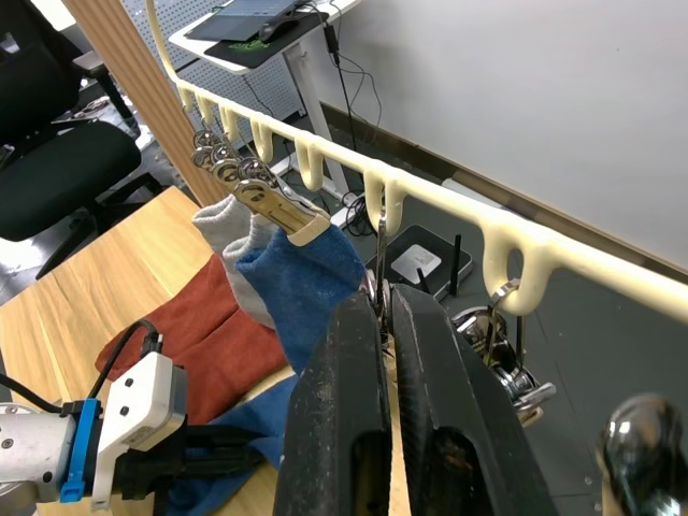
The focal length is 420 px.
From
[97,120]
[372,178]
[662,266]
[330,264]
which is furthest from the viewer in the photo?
[97,120]

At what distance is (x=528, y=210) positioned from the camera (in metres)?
1.226

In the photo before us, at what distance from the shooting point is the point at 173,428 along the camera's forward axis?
0.266 meters

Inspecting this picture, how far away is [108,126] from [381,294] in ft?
5.087

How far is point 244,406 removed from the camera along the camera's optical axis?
0.371 m

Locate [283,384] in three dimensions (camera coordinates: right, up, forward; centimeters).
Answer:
(-5.5, -11.6, 37.7)

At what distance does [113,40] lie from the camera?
428 millimetres

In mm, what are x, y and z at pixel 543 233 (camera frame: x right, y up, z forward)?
(41, 4, 86)

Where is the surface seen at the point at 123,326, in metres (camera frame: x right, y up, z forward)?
(-0.257, -0.083, 0.483)

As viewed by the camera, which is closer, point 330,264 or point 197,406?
point 330,264

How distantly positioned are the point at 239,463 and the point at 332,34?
977mm

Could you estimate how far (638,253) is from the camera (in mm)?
1038

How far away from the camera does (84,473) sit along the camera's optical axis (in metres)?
0.260

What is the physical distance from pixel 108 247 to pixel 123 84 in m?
0.239

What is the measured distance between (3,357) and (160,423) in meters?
0.380

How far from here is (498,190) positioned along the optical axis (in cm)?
127.3

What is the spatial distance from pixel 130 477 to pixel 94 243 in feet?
1.438

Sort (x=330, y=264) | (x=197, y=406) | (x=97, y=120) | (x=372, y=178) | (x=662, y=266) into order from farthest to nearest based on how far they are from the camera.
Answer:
(x=97, y=120), (x=662, y=266), (x=197, y=406), (x=330, y=264), (x=372, y=178)

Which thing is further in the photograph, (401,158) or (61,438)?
(401,158)

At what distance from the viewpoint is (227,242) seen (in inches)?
11.76

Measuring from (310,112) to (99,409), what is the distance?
103.1 centimetres

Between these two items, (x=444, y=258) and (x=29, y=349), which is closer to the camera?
(x=29, y=349)

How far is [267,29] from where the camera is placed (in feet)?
3.410
